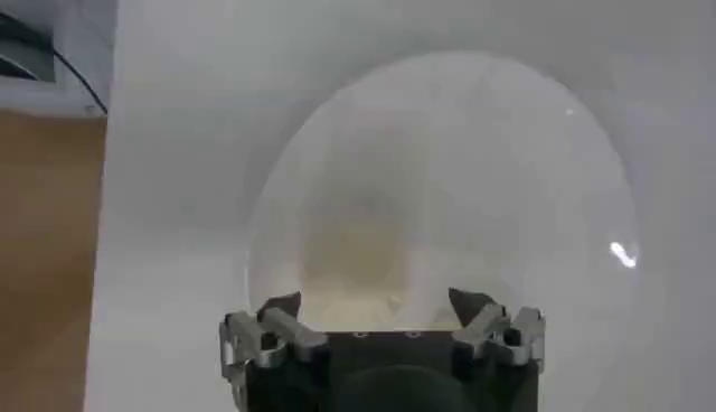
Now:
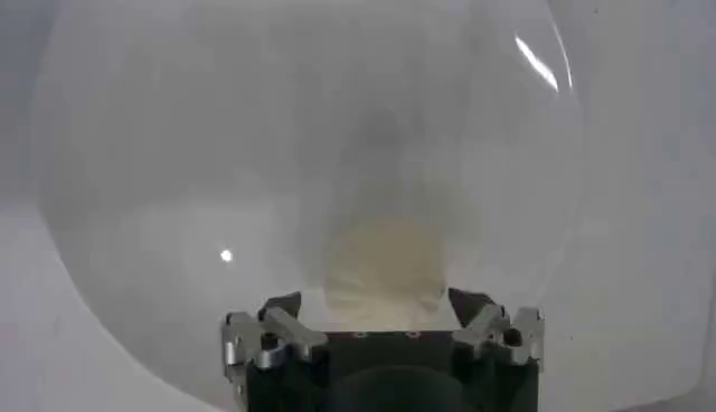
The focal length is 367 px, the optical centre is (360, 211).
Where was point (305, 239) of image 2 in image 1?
[416, 317]
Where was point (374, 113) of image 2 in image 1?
[482, 228]
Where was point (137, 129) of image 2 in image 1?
[314, 220]
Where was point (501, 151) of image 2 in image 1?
[571, 268]
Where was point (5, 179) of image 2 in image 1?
[215, 245]
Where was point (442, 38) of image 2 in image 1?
[539, 179]
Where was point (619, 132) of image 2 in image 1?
[663, 263]
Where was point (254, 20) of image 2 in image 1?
[411, 153]
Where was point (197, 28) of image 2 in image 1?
[371, 155]
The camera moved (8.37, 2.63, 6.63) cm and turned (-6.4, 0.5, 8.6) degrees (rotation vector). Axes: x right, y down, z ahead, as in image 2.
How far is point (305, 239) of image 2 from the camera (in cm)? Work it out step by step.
Match in image 1: (416, 317)
Lens distortion: small
Corrected for the turn = (416, 317) rotated by (6.4, -0.5, -8.6) degrees = (423, 265)
Parallax in x = 423 - 305 = 118 px
Pixels from centre = 423 - 360 = 63 px
Depth = (focal length * move right - pixels from centre * move ahead) / parallax = (367 * 8.37 - 63 * 6.63) / 118 = (3071.79 - 417.69) / 118 = 2654.1 / 118 = 22.5 cm
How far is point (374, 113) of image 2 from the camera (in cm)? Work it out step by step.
Match in image 1: (482, 228)
Lens distortion: small
Corrected for the turn = (482, 228) rotated by (6.4, -0.5, -8.6) degrees = (477, 169)
Parallax in x = 477 - 374 = 103 px
Pixels from centre = 477 - 360 = 117 px
Depth = (focal length * move right - pixels from centre * move ahead) / parallax = (367 * 8.37 - 117 * 6.63) / 103 = (3071.79 - 775.71) / 103 = 2296.08 / 103 = 22.3 cm
